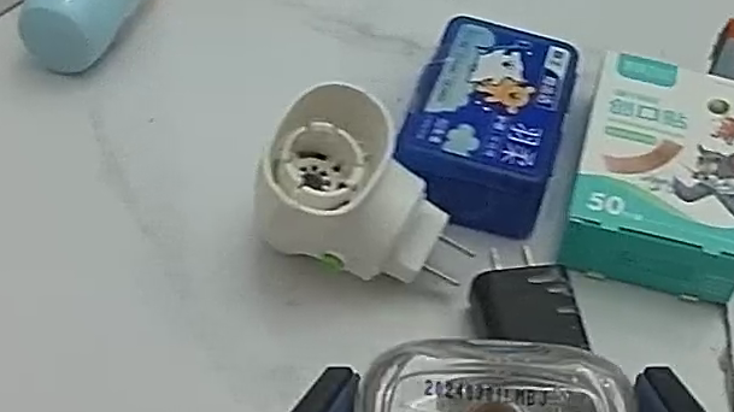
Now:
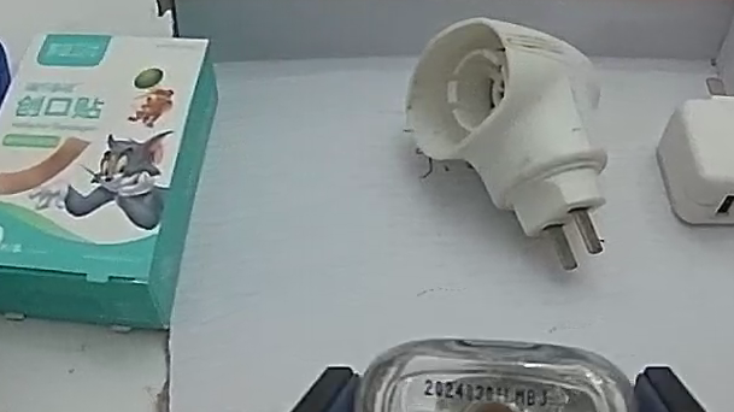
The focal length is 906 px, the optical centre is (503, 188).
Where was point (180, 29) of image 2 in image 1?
[727, 73]
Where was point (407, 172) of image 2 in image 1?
out of view
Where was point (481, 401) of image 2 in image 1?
on the gripper
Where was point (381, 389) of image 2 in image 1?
on the gripper
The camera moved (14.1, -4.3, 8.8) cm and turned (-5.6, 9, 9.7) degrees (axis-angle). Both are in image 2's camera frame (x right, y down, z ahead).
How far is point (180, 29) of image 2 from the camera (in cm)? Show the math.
Match in image 1: (727, 73)
Lens distortion: too large to triangulate
Estimated depth ~ 32.0 cm
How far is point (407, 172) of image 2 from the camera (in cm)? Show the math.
Match in image 1: out of view, so can't triangulate
Estimated depth ~ 32.0 cm
